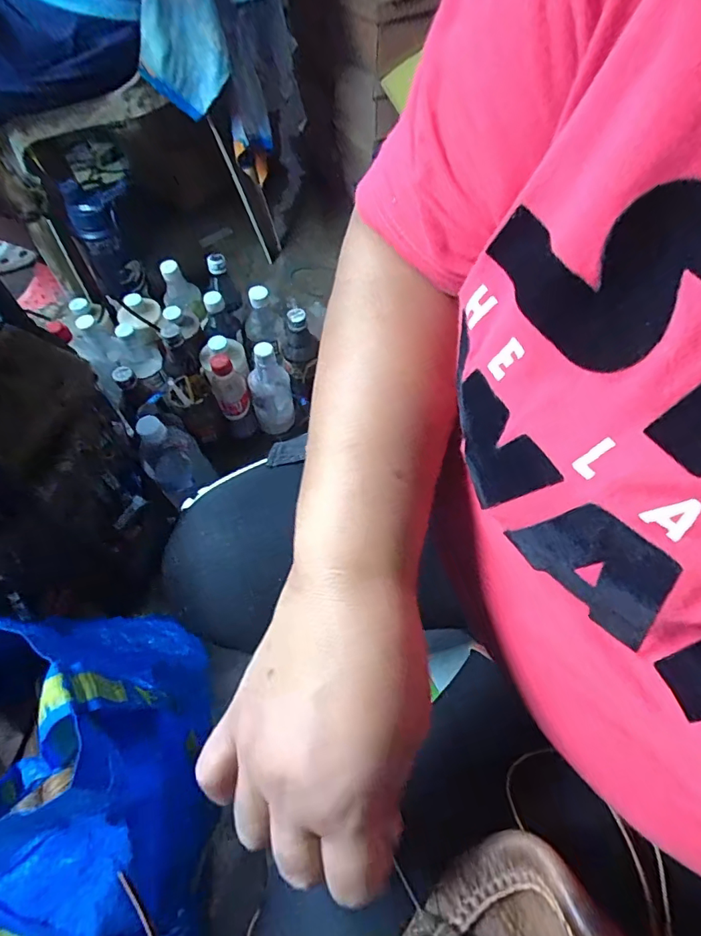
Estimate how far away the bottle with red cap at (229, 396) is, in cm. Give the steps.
Edges: (214, 354), (251, 437)
Actual size ≈ 14.7 cm
Apparent size = √((251 - 214)² + (437 - 354)²) = 91 px
Focal length ≈ 490 px
Distance = focal length · actual size / apparent size = 490 · 14.7 / 91 = 79.2 cm
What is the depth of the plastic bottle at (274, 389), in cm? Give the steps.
Edges: (260, 342), (280, 436)
Actual size ≈ 15.9 cm
Apparent size = √((280 - 260)² + (436 - 342)²) = 96 px
Distance = focal length · actual size / apparent size = 490 · 15.9 / 96 = 81.2 cm
